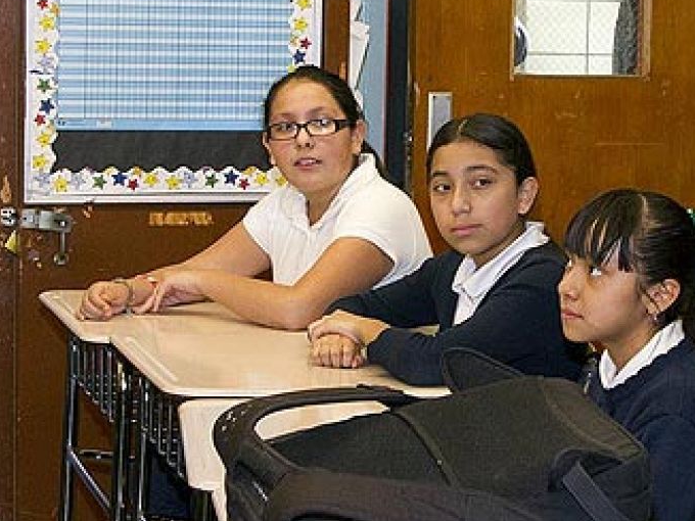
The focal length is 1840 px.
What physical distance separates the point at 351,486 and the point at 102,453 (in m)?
1.98

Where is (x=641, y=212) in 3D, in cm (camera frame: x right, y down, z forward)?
(43, -7, 267)

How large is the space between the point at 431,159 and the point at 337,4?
1.08 metres

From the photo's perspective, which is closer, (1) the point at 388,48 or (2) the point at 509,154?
(2) the point at 509,154

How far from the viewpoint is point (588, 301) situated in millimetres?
2649

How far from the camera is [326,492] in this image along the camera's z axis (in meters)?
1.89

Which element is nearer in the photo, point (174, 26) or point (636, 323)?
point (636, 323)

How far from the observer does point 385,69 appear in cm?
446

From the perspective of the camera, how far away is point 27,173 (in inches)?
164

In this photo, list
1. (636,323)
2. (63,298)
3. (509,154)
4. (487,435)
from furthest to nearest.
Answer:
(63,298), (509,154), (636,323), (487,435)

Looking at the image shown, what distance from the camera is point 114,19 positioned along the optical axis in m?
4.19

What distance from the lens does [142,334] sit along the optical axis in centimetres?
338

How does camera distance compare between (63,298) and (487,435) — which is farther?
(63,298)

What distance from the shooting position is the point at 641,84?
459 centimetres

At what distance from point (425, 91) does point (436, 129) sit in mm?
96

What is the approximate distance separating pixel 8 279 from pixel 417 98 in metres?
1.06

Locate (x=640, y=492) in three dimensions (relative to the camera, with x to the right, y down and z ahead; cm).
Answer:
(31, 24, 194)

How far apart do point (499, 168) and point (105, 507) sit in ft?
3.46

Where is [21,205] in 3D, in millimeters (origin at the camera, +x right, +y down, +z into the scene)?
(-743, -125, 4191)

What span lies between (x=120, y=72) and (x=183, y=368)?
1333 mm

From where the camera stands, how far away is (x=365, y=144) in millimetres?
3802

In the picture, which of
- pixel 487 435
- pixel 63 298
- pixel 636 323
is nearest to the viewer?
pixel 487 435

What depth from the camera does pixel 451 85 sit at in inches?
175
